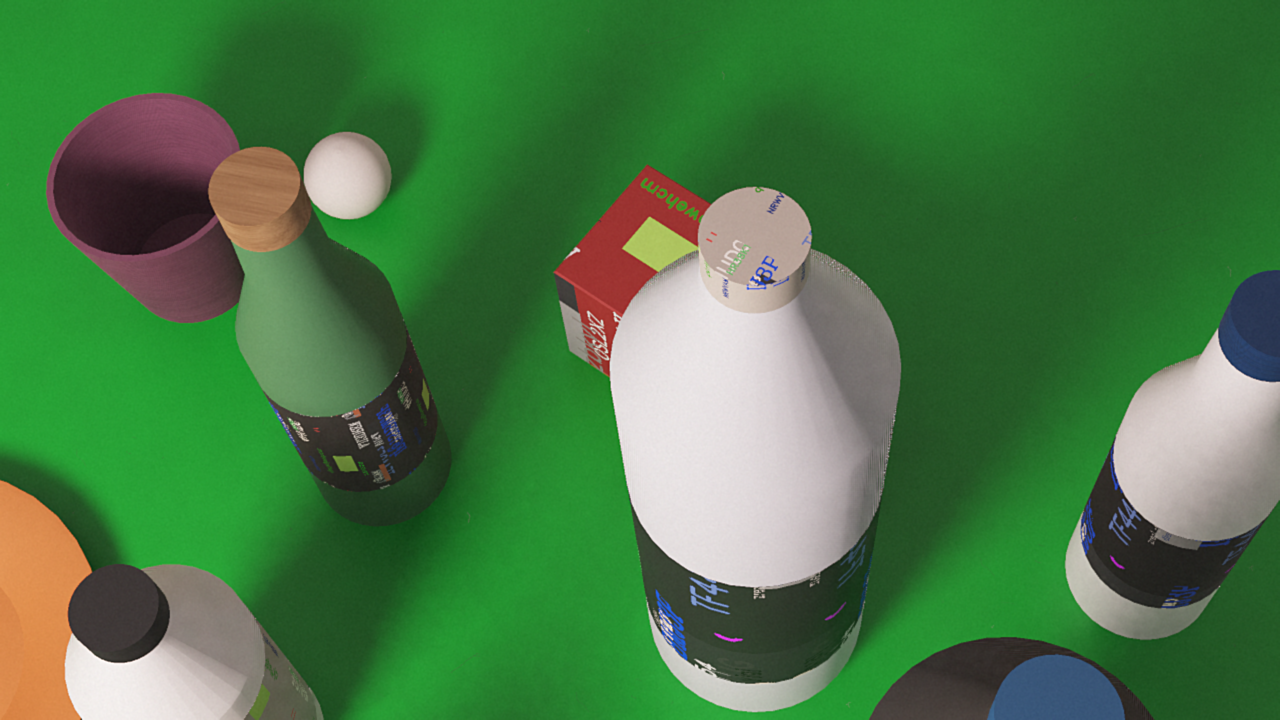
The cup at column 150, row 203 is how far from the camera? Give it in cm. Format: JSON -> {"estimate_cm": 84.7}
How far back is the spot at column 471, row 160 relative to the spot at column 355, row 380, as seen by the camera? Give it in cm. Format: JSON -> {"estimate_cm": 19.9}
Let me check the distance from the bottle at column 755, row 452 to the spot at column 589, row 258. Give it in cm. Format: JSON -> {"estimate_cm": 24.6}
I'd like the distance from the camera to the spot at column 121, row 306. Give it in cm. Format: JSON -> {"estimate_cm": 84.7}
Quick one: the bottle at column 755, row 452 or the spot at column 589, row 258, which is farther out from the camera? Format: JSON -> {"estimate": "spot at column 589, row 258"}
